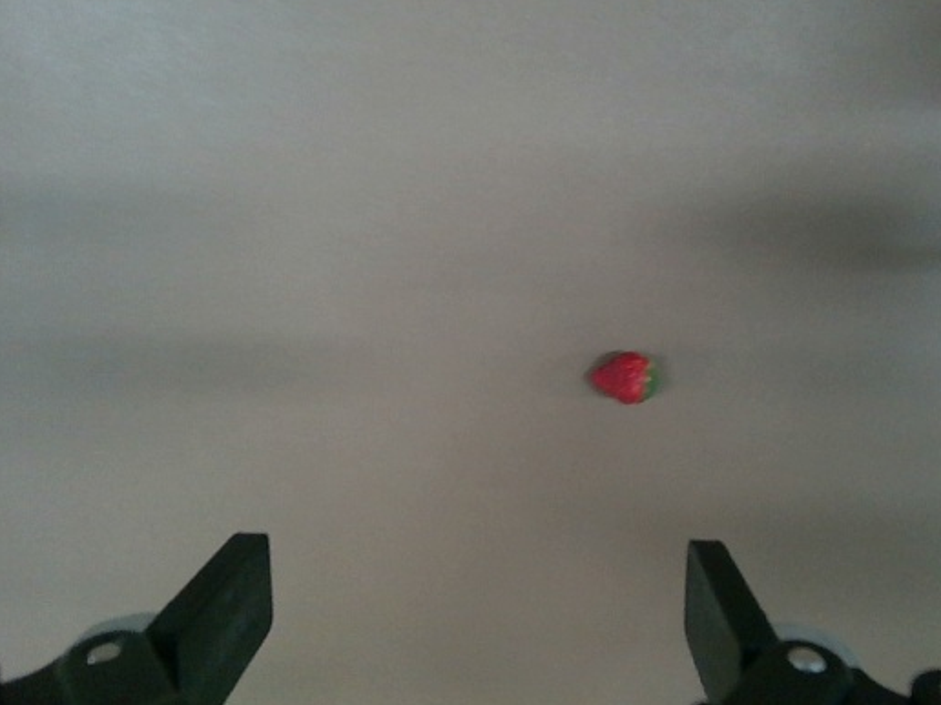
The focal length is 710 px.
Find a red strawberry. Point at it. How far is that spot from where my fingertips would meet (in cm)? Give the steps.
Where the fingertips would meet: at (479, 579), depth ~ 16.4 cm
Red strawberry: at (624, 376), depth ~ 42.4 cm
Ahead = object depth - fingertip depth = 42.4 - 16.4 = 26.0 cm
Right of the fingertips ~ 7.1 cm
Down from the fingertips ~ -2.4 cm
Distance = sqrt(ahead**2 + right**2 + down**2) = sqrt(26.0**2 + 7.1**2 + (-2.4)**2) = 27.1 cm
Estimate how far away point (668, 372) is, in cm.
44.7
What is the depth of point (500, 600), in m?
0.485
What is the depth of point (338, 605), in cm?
48.2
